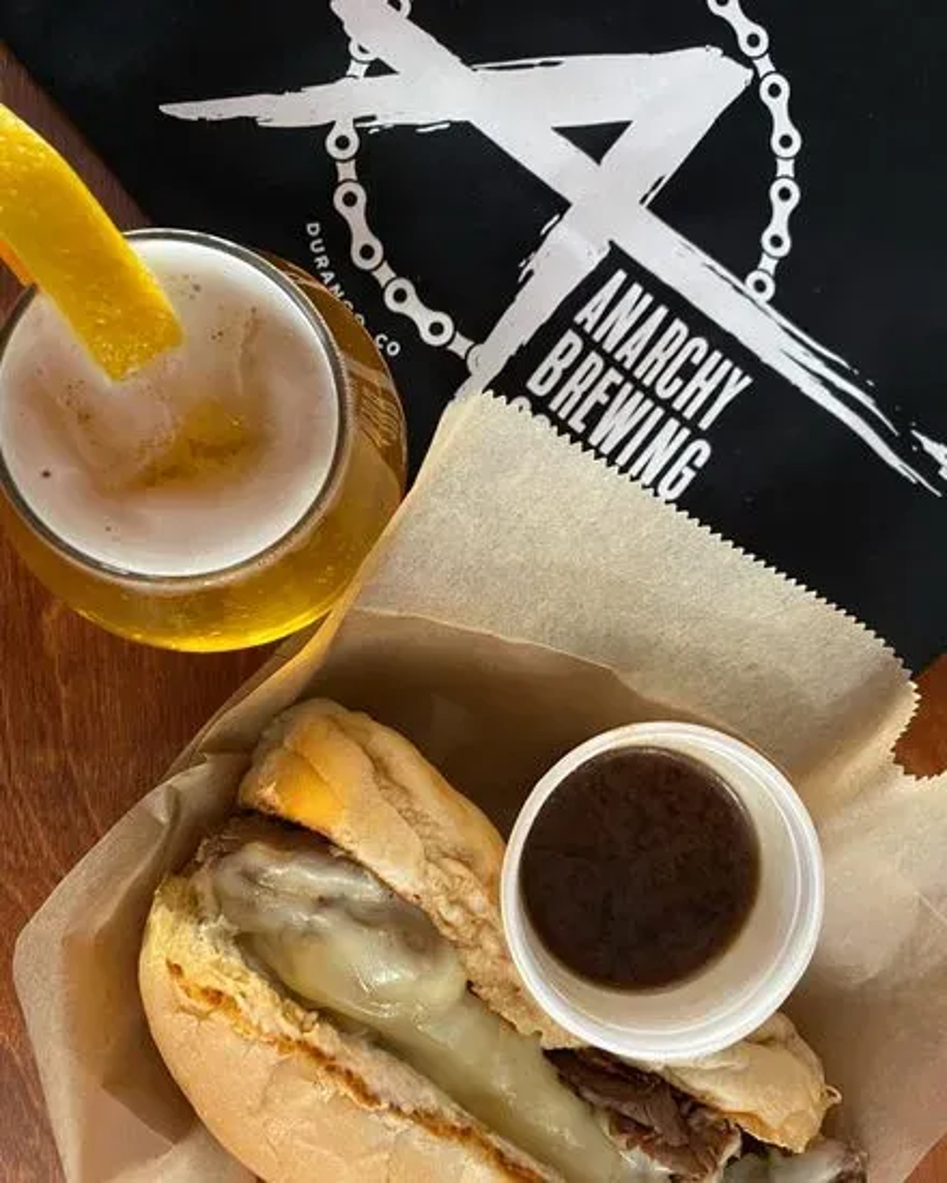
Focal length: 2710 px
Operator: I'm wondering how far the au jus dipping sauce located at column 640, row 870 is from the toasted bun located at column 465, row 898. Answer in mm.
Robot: about 41 millimeters
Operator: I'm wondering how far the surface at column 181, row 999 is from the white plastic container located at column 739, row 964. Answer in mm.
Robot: about 127 millimeters
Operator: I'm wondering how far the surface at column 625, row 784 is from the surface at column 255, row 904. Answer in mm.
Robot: about 90 millimeters
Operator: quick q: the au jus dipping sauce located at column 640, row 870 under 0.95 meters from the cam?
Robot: yes
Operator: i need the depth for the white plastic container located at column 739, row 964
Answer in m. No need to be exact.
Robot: about 0.62 meters
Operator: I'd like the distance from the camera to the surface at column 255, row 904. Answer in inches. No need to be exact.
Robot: about 24 inches
